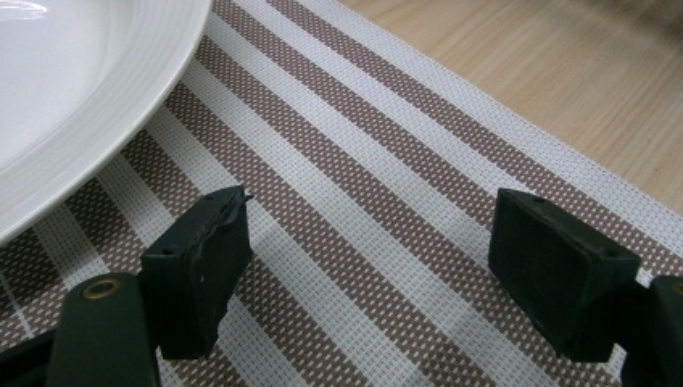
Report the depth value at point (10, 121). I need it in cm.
12.6cm
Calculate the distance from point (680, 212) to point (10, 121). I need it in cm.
23.2cm
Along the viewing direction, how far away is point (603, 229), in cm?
10.8cm
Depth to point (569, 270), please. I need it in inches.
2.6in
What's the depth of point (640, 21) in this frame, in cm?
15.9cm
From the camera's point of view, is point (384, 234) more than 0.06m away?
Yes
